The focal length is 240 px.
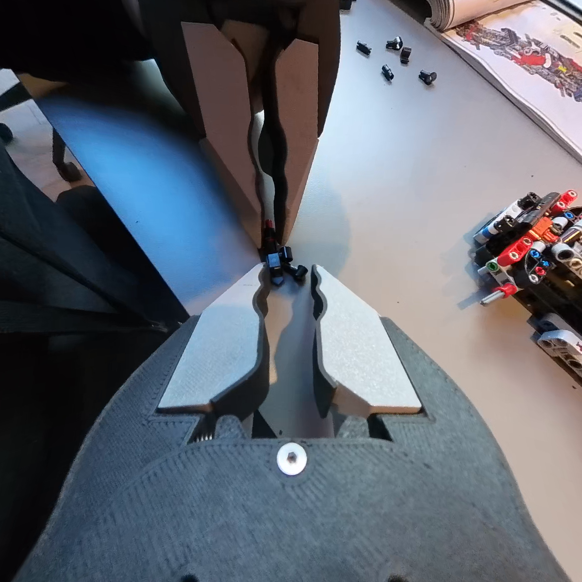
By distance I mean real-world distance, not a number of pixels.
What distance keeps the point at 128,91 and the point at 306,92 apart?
168 mm

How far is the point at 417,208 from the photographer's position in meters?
0.19

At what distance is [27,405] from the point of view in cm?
8.9

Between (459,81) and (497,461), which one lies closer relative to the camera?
(497,461)

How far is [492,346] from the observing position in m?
0.15

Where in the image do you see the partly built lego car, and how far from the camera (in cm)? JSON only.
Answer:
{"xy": [535, 252], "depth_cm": 14.7}

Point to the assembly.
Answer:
[273, 263]

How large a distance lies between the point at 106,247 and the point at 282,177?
17.4cm

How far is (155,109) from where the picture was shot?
0.20m

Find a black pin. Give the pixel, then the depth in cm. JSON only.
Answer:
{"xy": [297, 272], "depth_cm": 15.2}

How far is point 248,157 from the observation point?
0.412 feet

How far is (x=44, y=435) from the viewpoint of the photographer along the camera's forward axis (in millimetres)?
89

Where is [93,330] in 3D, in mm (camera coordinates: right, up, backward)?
(-92, -19, -114)

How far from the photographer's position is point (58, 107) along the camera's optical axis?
0.607 ft

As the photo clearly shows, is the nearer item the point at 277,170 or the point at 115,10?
the point at 277,170

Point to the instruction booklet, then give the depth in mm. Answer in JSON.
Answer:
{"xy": [519, 56], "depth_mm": 262}

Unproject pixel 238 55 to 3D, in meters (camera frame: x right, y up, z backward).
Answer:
(-0.023, 0.106, -0.110)

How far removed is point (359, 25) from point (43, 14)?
281mm

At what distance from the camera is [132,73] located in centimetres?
20.9

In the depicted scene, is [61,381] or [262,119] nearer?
[61,381]

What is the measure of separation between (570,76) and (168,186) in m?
0.43
